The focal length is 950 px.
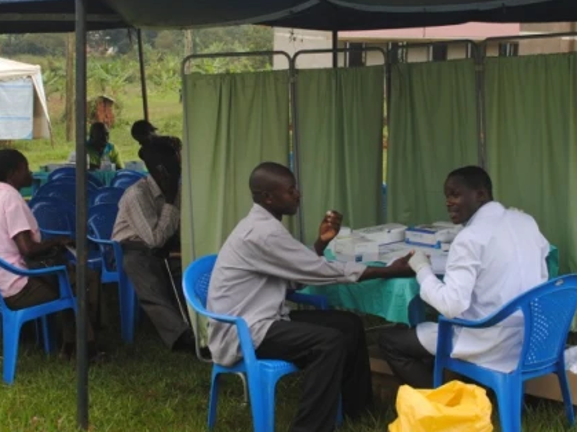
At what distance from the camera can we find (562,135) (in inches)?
198

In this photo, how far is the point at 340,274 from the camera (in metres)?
4.38

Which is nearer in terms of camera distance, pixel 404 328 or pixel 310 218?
pixel 404 328

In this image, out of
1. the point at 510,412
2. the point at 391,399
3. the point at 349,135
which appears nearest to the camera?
the point at 510,412

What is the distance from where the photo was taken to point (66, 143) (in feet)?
83.4

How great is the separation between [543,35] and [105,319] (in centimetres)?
351

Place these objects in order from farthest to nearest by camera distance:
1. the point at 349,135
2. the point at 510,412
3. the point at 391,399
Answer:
the point at 349,135 → the point at 391,399 → the point at 510,412

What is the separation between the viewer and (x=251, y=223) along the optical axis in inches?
174

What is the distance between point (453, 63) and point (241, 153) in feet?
4.49

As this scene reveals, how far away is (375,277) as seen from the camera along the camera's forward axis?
4477 millimetres

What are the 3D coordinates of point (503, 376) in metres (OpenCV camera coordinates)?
(0.92, 0.69, 4.07)

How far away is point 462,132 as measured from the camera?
561 cm

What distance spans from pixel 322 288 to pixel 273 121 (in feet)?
4.08

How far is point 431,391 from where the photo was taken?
147 inches

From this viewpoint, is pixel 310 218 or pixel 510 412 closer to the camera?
pixel 510 412

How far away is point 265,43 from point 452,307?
3130 centimetres

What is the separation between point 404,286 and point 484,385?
588mm

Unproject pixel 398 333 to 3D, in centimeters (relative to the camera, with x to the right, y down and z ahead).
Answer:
(53, 56, 454)

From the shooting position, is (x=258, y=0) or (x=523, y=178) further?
(x=258, y=0)

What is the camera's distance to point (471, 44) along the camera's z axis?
17.8ft

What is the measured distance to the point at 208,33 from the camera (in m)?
52.7

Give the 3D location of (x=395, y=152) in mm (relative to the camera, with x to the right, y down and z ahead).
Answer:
(677, -404, 5948)

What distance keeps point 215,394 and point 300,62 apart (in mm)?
17382
